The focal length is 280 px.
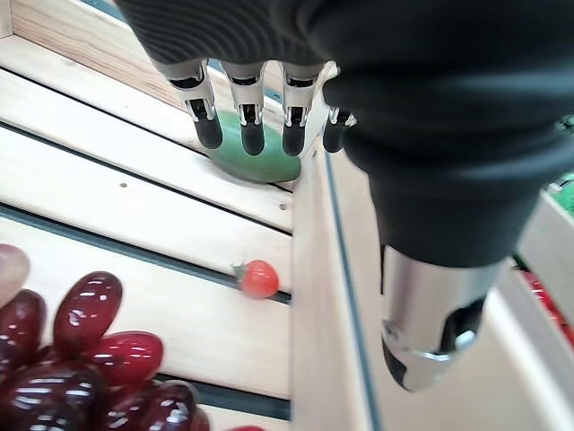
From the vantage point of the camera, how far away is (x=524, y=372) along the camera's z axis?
9.3 centimetres

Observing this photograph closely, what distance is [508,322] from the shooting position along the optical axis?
4.19 inches

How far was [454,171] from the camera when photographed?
5.1 centimetres

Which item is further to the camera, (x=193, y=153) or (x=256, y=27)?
(x=193, y=153)

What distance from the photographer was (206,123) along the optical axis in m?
0.159

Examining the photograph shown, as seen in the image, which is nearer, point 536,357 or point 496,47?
point 496,47

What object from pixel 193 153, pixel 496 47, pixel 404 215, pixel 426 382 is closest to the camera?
pixel 496 47

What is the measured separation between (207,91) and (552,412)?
182 millimetres

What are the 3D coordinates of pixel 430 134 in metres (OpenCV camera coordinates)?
(0.024, -0.017, 0.050)

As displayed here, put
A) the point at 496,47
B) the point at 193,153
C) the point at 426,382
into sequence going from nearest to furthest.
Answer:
the point at 496,47
the point at 426,382
the point at 193,153

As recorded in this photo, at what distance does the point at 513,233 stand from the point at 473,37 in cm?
4.0

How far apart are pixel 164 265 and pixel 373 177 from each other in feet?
0.678

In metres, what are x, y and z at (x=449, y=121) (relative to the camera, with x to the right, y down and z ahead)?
(0.026, -0.018, 0.047)

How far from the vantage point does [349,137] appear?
6.5cm

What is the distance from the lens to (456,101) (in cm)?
4.4

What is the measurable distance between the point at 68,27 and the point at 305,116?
14.36 inches

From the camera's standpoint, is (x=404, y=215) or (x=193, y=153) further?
(x=193, y=153)

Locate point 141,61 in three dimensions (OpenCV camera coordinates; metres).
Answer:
(-0.191, -0.213, 0.353)

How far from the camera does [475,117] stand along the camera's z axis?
0.045m

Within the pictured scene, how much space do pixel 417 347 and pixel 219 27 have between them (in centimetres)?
9.9

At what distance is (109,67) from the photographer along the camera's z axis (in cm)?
35.9

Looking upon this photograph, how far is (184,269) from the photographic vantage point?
23.0 centimetres

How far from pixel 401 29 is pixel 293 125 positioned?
0.134 metres
